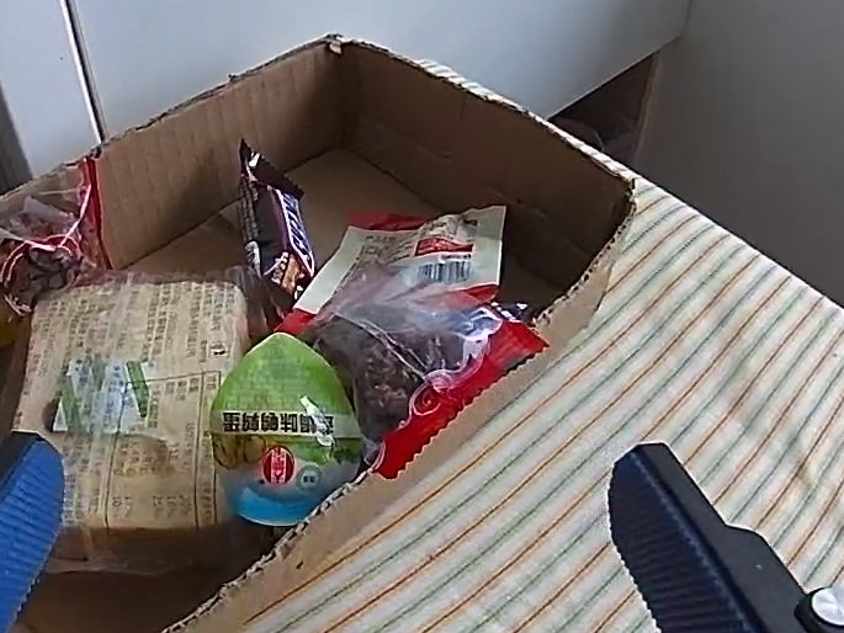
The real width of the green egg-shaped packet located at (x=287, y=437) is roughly 4.1 cm.
